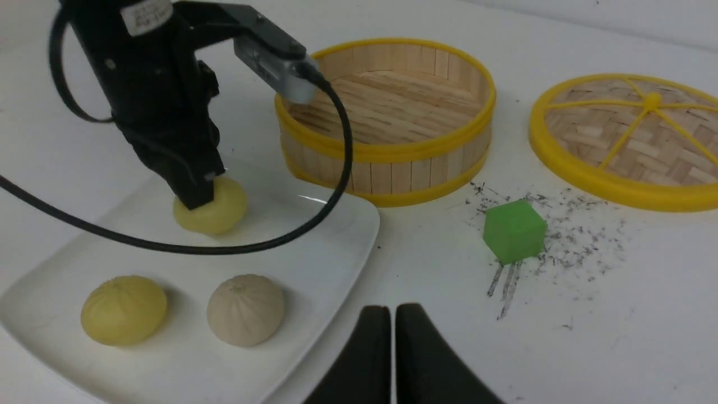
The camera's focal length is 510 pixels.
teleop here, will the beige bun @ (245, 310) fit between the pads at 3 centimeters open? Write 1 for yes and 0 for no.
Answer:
0
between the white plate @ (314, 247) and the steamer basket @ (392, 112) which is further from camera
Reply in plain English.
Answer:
When the white plate @ (314, 247) and the steamer basket @ (392, 112) are compared by camera distance, the farther is the steamer basket.
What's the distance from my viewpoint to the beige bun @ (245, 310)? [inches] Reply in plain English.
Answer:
From where the picture was taken, the beige bun @ (245, 310) is about 13.7 inches away.
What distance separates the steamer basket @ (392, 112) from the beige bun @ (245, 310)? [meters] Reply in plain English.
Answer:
The straight-line distance between the steamer basket @ (392, 112) and the beige bun @ (245, 310) is 0.288 meters.
